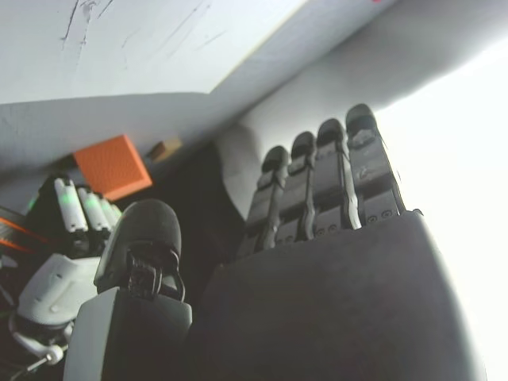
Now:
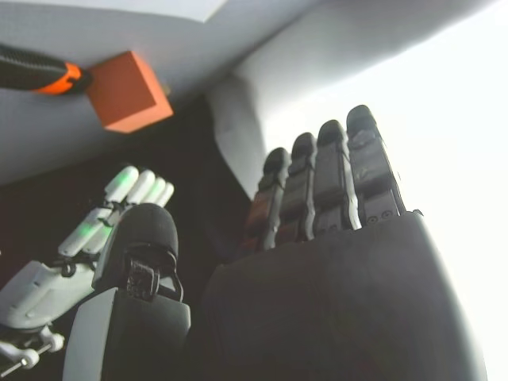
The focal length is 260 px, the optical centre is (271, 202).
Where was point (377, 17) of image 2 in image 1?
[363, 75]
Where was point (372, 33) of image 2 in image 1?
[360, 89]
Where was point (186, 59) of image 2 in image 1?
[194, 118]
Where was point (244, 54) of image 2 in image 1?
[247, 107]
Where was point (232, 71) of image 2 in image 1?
[238, 121]
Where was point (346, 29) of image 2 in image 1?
[336, 86]
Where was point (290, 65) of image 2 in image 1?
[289, 117]
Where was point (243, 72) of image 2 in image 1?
[246, 122]
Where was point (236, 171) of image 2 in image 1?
[243, 210]
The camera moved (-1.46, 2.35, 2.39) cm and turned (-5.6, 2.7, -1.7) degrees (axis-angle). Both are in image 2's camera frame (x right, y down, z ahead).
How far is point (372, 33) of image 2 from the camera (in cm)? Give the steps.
In image 1: (360, 89)
Lens distortion: small
Corrected for the turn = (360, 89) rotated by (5.6, -2.7, 1.7) degrees = (354, 62)
Shift in y = 62 − 33 = 29 px
Pixels from centre = 62 − 202 = -140 px
Depth = (focal length × move down − pixels from centre × move ahead) / shift = (260 × 2.35 − (-140) × 2.39) / 29 = (611 − (-334.6)) / 29 = 945.6 / 29 = 32.6 cm
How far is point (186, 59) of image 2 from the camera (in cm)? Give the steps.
In image 1: (194, 118)
Lens distortion: small
Corrected for the turn = (194, 118) rotated by (5.6, -2.7, 1.7) degrees = (180, 85)
Shift in y = 85 − 59 = 26 px
Pixels from centre = 85 − 202 = -117 px
Depth = (focal length × move down − pixels from centre × move ahead) / shift = (260 × 2.35 − (-117) × 2.39) / 26 = (611 − (-279.63)) / 26 = 890.63 / 26 = 34.3 cm
